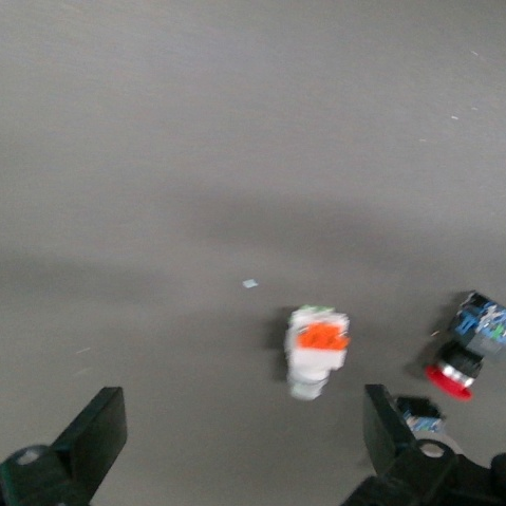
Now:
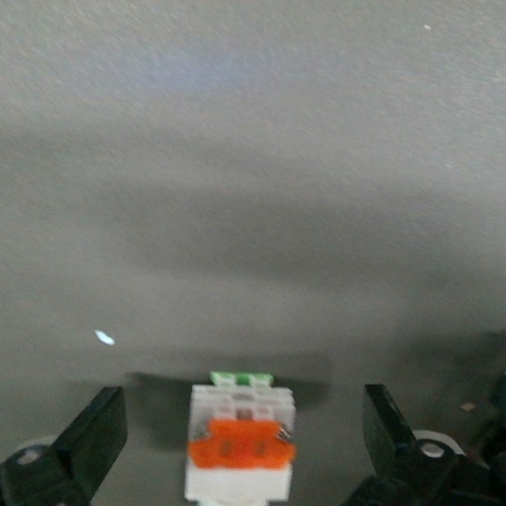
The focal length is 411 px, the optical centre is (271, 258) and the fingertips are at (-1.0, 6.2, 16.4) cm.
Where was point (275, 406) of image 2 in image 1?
[338, 320]
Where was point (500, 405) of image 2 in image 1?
[452, 331]
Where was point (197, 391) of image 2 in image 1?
[295, 312]
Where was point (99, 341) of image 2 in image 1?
[247, 286]
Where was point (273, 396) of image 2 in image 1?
[337, 316]
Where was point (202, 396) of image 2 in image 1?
[301, 314]
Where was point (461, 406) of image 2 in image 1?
[432, 333]
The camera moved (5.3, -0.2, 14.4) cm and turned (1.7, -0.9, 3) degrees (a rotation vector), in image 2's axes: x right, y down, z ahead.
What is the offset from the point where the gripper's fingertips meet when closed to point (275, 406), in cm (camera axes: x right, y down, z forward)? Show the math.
Match in image 1: (338, 320)
Lens distortion: small
Without the rotation = (338, 320) rotated by (-1.7, 0.9, -3) degrees = (348, 329)
Disparity in y = 329 - 406 = -77 px
Pixels from centre = 329 - 258 = 71 px
Depth = (focal length × move down - pixels from centre × move ahead) / disparity = (411 × (-0.2) - 71 × 14.4) / (-77) = (-82.2 - 1022.4) / (-77) = -1104.6 / (-77) = 14.3 cm
Right of the camera = (x - centre x) × depth / focal length = (275 - 271) × 14.3 / 411 = 0.1 cm
Down from the camera = (y - centre y) × depth / focal length = (406 - 258) × 14.3 / 411 = 5.1 cm
From the fingertips = (right, down, depth) - fingertips = (0.1, 5.1, 14.3) - (-1.0, 6.2, 16.4) = (1.1, -1.1, -2.1) cm
If I closed now, would that point be between the fingertips? maybe
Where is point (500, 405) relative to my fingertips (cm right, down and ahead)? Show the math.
Match in image 1: (452, 331)
Lens distortion: small
Without the rotation = (452, 331) rotated by (-1.7, 0.9, -3) degrees = (465, 334)
Disparity in y = 334 - 405 = -71 px
Pixels from centre = 334 - 258 = 76 px
Depth = (focal length × move down - pixels from centre × move ahead) / disparity = (411 × (-0.2) - 76 × 14.4) / (-71) = (-82.2 - 1094.4) / (-71) = -1176.6 / (-71) = 16.6 cm
Right of the camera = (x - centre x) × depth / focal length = (500 - 271) × 16.6 / 411 = 9.2 cm
Down from the camera = (y - centre y) × depth / focal length = (405 - 258) × 16.6 / 411 = 5.9 cm
From the fingertips = (right, down, depth) - fingertips = (9.2, 5.9, 16.6) - (-1.0, 6.2, 16.4) = (10.2, -0.3, 0.2) cm
If I closed now, would that point be between the fingertips? no
